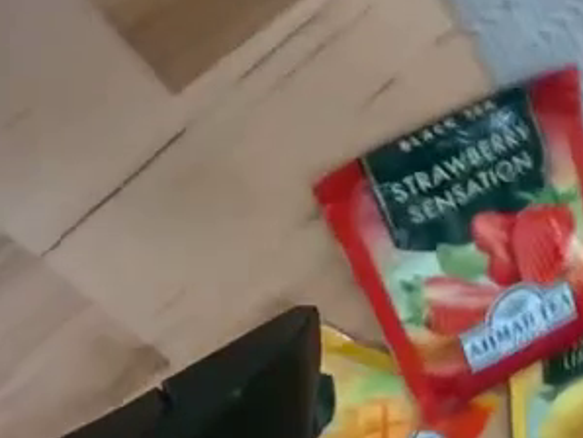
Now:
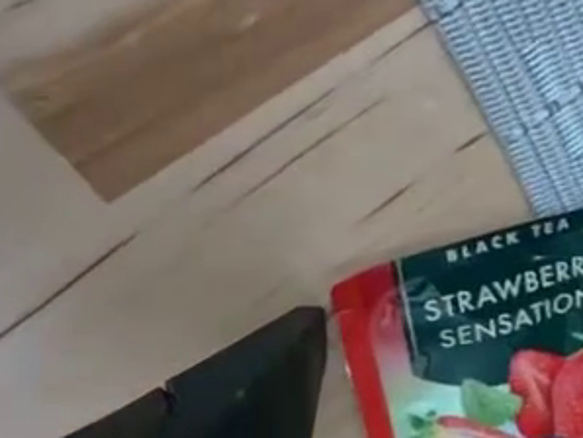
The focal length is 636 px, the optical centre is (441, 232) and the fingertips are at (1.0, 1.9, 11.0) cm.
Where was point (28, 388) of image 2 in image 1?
[119, 255]
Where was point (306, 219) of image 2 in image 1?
[318, 107]
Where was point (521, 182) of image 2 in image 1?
[486, 69]
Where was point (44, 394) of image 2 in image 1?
[130, 260]
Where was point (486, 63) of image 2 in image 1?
out of view
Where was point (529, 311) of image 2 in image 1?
[477, 181]
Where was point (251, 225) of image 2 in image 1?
[277, 116]
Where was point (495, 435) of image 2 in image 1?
[473, 287]
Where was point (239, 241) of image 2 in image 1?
[268, 129]
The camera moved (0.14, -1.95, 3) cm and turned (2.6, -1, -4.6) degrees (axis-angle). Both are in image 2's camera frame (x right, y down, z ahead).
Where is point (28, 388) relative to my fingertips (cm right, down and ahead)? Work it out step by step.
In image 1: (119, 255)
Lens distortion: small
With the camera's turn undone = (119, 255) rotated by (-2.6, 1, 4.6) degrees = (130, 258)
Parallax in y = 258 - 388 = -130 px
Pixels from centre = 258 - 232 = 26 px
Depth = (focal length * move down - pixels from centre * move ahead) / parallax = (636 * (-1.95) - 26 * 3) / (-130) = (-1240.2 - 78) / (-130) = -1318.2 / (-130) = 10.1 cm
Right of the camera = (x - centre x) * depth / focal length = (28 - 441) * 10.1 / 636 = -6.6 cm
Down from the camera = (y - centre y) * depth / focal length = (388 - 232) * 10.1 / 636 = 2.5 cm
From the fingertips = (right, down, depth) - fingertips = (-6.6, 2.5, 10.1) - (1.0, 1.9, 11.0) = (-7.6, 0.6, -0.9) cm
Between the fingers? no
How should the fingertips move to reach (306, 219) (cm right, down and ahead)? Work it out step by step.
In image 1: (318, 107)
Lens distortion: small
With the camera's turn undone = (318, 107) rotated by (-2.6, 1, 4.6) degrees = (340, 128)
Parallax in y = 128 - 219 = -91 px
Pixels from centre = 128 - 232 = -104 px
Depth = (focal length * move down - pixels from centre * move ahead) / parallax = (636 * (-1.95) - (-104) * 3) / (-91) = (-1240.2 - (-312)) / (-91) = -928.2 / (-91) = 10.2 cm
Right of the camera = (x - centre x) * depth / focal length = (306 - 441) * 10.2 / 636 = -2.2 cm
Down from the camera = (y - centre y) * depth / focal length = (219 - 232) * 10.2 / 636 = -0.2 cm
From the fingertips = (right, down, depth) - fingertips = (-2.2, -0.2, 10.2) - (1.0, 1.9, 11.0) = (-3.2, -2.1, -0.8) cm
Between the fingers? no
